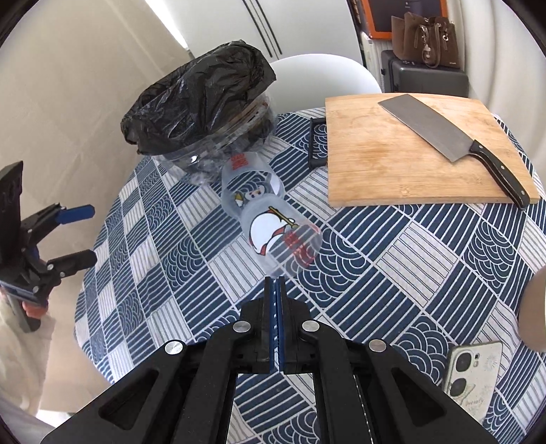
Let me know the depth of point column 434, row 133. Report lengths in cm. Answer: 23.4 centimeters
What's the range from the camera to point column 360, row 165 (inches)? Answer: 10.3 inches
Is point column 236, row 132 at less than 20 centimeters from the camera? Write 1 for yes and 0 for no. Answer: 0
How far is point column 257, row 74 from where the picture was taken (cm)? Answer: 23.5 centimeters
